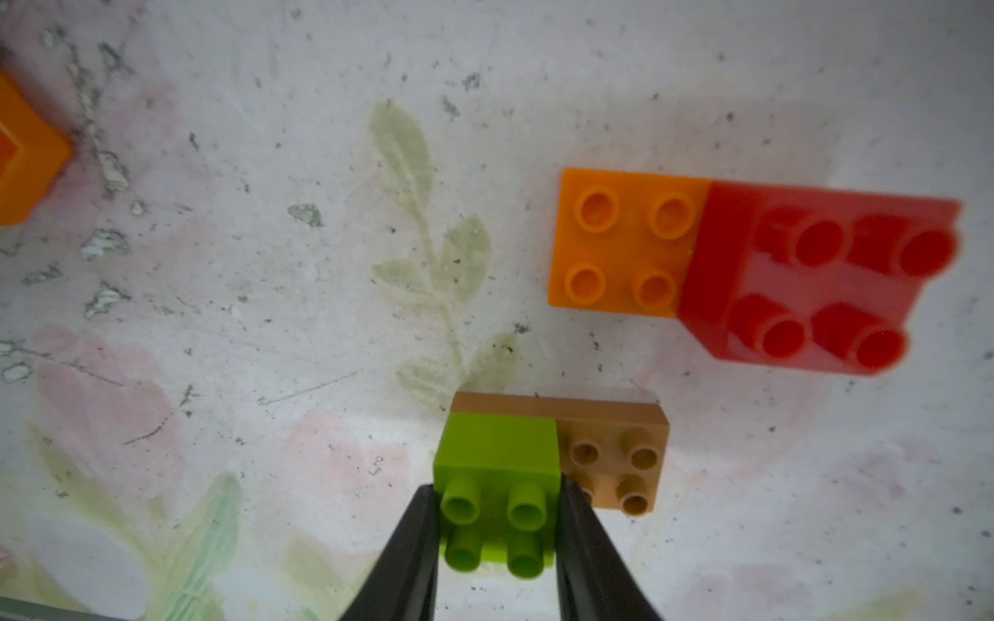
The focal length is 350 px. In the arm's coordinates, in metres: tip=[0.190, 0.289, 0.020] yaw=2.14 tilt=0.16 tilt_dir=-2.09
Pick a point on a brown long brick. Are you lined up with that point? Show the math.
Brown long brick: pixel (612, 452)
Going straight down, the gripper lands at: (494, 502)
Offset right in the image ≈ 0.034 m
Offset up in the image ≈ 0.007 m
Image right, in the arm's axes = (cos(yaw), sin(yaw)) = (cos(2.14), sin(2.14)) = (-0.539, 0.842)
Image up, in the arm's axes = (-sin(yaw), cos(yaw)) = (-0.842, -0.539)
Move = offset right × image right + offset up × image up = 0.034 × (-0.539, 0.842) + 0.007 × (-0.842, -0.539) = (-0.024, 0.025) m
Goal = tip + move = (0.190, 0.289) + (-0.024, 0.025) = (0.166, 0.314) m
Distance to move = √((-0.024)² + 0.025²) = 0.035 m
Lined up (within 0.02 m)? 0.035 ≥ 0.02, so no
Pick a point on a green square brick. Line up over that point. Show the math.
Green square brick: pixel (501, 456)
Going straight down, the gripper lands at: (494, 502)
Offset right in the image ≈ 0.002 m
Offset up in the image ≈ 0.016 m
Image right, in the arm's axes = (cos(yaw), sin(yaw)) = (cos(2.14), sin(2.14)) = (-0.539, 0.842)
Image up, in the arm's axes = (-sin(yaw), cos(yaw)) = (-0.842, -0.539)
Move = offset right × image right + offset up × image up = 0.002 × (-0.539, 0.842) + 0.016 × (-0.842, -0.539) = (-0.015, -0.007) m
Goal = tip + move = (0.190, 0.289) + (-0.015, -0.007) = (0.175, 0.282) m
Distance to move = √((-0.015)² + (-0.007)²) = 0.017 m
Lined up to begin with (within 0.02 m)? 0.017 < 0.02, so yes
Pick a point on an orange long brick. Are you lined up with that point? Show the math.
Orange long brick: pixel (623, 241)
Going straight down, the gripper lands at: (494, 502)
Offset right in the image ≈ 0.030 m
Offset up in the image ≈ 0.065 m
Image right, in the arm's axes = (cos(yaw), sin(yaw)) = (cos(2.14), sin(2.14)) = (-0.539, 0.842)
Image up, in the arm's axes = (-sin(yaw), cos(yaw)) = (-0.842, -0.539)
Move = offset right × image right + offset up × image up = 0.030 × (-0.539, 0.842) + 0.065 × (-0.842, -0.539) = (-0.071, -0.010) m
Goal = tip + move = (0.190, 0.289) + (-0.071, -0.010) = (0.119, 0.279) m
Distance to move = √((-0.071)² + (-0.010)²) = 0.072 m
Lined up (within 0.02 m)? 0.072 ≥ 0.02, so no
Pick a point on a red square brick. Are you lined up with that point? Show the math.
Red square brick: pixel (818, 280)
Going straight down, the gripper lands at: (494, 502)
Offset right in the image ≈ 0.059 m
Offset up in the image ≈ 0.062 m
Image right, in the arm's axes = (cos(yaw), sin(yaw)) = (cos(2.14), sin(2.14)) = (-0.539, 0.842)
Image up, in the arm's axes = (-sin(yaw), cos(yaw)) = (-0.842, -0.539)
Move = offset right × image right + offset up × image up = 0.059 × (-0.539, 0.842) + 0.062 × (-0.842, -0.539) = (-0.084, 0.016) m
Goal = tip + move = (0.190, 0.289) + (-0.084, 0.016) = (0.106, 0.305) m
Distance to move = √((-0.084)² + 0.016²) = 0.086 m
Lined up (within 0.02 m)? 0.086 ≥ 0.02, so no
